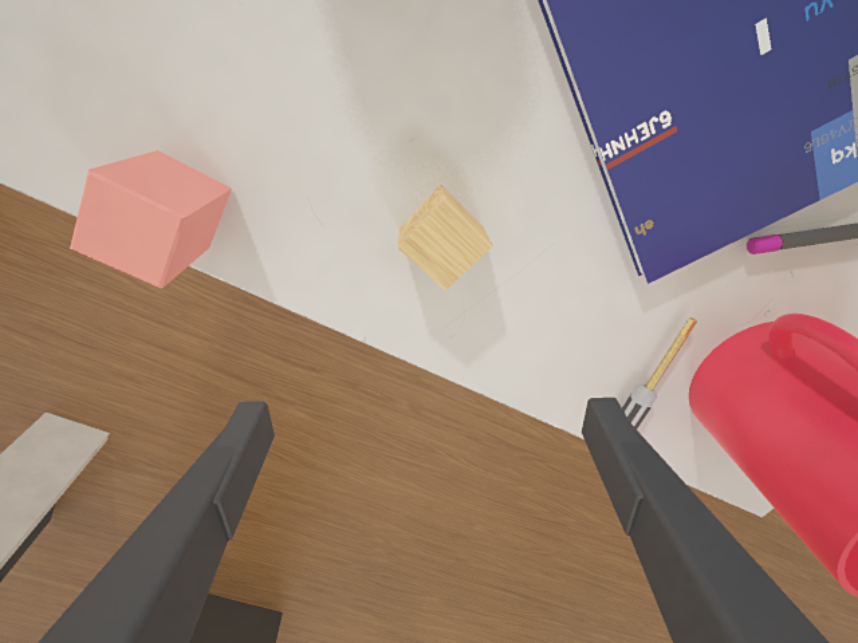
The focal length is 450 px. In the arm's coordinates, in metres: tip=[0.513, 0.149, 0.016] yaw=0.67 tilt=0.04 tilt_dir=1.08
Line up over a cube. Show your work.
Cube: at (443, 239)
Spot straight below the gripper: (418, 276)
Offset right in the picture ≈ 0.011 m
Offset up in the picture ≈ 0.031 m
Picture right, in the arm's axes = (cos(yaw), sin(yaw)) = (cos(0.67), sin(0.67)) = (0.784, 0.621)
Picture up, in the arm's axes = (-sin(yaw), cos(yaw)) = (-0.621, 0.784)
Move = offset right × picture right + offset up × picture up = 0.011 × (0.784, 0.621) + 0.031 × (-0.621, 0.784) = (-0.011, 0.031) m
Target = tip + move = (0.513, 0.149) + (-0.011, 0.031) = (0.502, 0.180) m
Length of the move = √((-0.011)² + 0.031²) = 0.033 m
Lined up before moving (within 0.02 m)? 0.033 ≥ 0.02, so no
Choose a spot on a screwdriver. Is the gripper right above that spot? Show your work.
Screwdriver: at (646, 391)
Spot straight below the gripper: (418, 276)
Offset right in the picture ≈ 0.137 m
Offset up in the picture ≈ -0.074 m
Picture right, in the arm's axes = (cos(yaw), sin(yaw)) = (cos(0.67), sin(0.67)) = (0.784, 0.621)
Picture up, in the arm's axes = (-sin(yaw), cos(yaw)) = (-0.621, 0.784)
Move = offset right × picture right + offset up × picture up = 0.137 × (0.784, 0.621) + (-0.074) × (-0.621, 0.784) = (0.153, 0.027) m
Target = tip + move = (0.513, 0.149) + (0.153, 0.027) = (0.666, 0.176) m
Length of the move = √(0.153² + 0.027²) = 0.155 m
Lined up (within 0.02 m)? 0.155 ≥ 0.02, so no
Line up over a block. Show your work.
Block: at (148, 216)
Spot straight below the gripper: (418, 276)
Offset right in the picture ≈ -0.101 m
Offset up in the picture ≈ 0.049 m
Picture right, in the arm's axes = (cos(yaw), sin(yaw)) = (cos(0.67), sin(0.67)) = (0.784, 0.621)
Picture up, in the arm's axes = (-sin(yaw), cos(yaw)) = (-0.621, 0.784)
Move = offset right × picture right + offset up × picture up = -0.101 × (0.784, 0.621) + 0.049 × (-0.621, 0.784) = (-0.110, -0.024) m
Target = tip + move = (0.513, 0.149) + (-0.110, -0.024) = (0.403, 0.125) m
Length of the move = √((-0.110)² + (-0.024)²) = 0.113 m
Lined up before moving (within 0.02 m)? 0.113 ≥ 0.02, so no
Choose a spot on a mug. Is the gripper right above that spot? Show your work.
Mug: at (791, 426)
Spot straight below the gripper: (418, 276)
Offset right in the picture ≈ 0.177 m
Offset up in the picture ≈ -0.055 m
Picture right, in the arm's axes = (cos(yaw), sin(yaw)) = (cos(0.67), sin(0.67)) = (0.784, 0.621)
Picture up, in the arm's axes = (-sin(yaw), cos(yaw)) = (-0.621, 0.784)
Move = offset right × picture right + offset up × picture up = 0.177 × (0.784, 0.621) + (-0.055) × (-0.621, 0.784) = (0.173, 0.067) m
Target = tip + move = (0.513, 0.149) + (0.173, 0.067) = (0.686, 0.216) m
Length of the move = √(0.173² + 0.067²) = 0.186 m
Lined up (within 0.02 m)? 0.186 ≥ 0.02, so no
